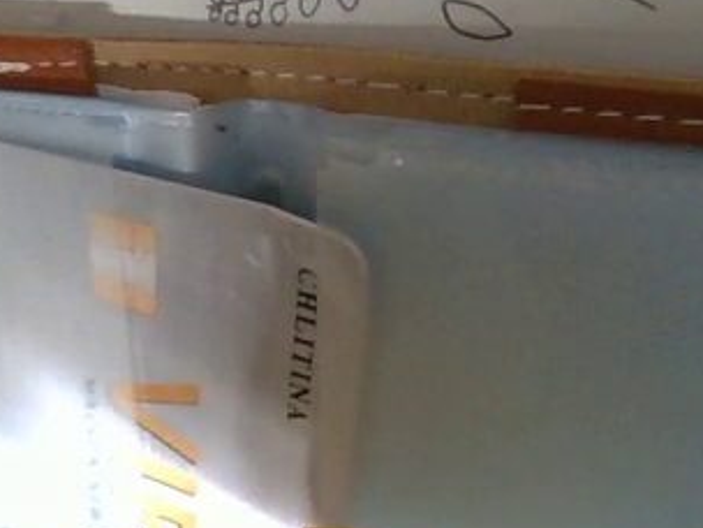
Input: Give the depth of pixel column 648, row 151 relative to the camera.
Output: 8.3 centimetres.
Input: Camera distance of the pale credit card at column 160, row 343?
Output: 10.0 centimetres.
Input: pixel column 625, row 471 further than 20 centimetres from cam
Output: No.
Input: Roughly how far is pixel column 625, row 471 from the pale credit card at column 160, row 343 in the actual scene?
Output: 5.0 centimetres.
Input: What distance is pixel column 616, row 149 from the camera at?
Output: 8.3 centimetres.
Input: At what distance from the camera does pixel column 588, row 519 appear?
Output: 9.8 centimetres.
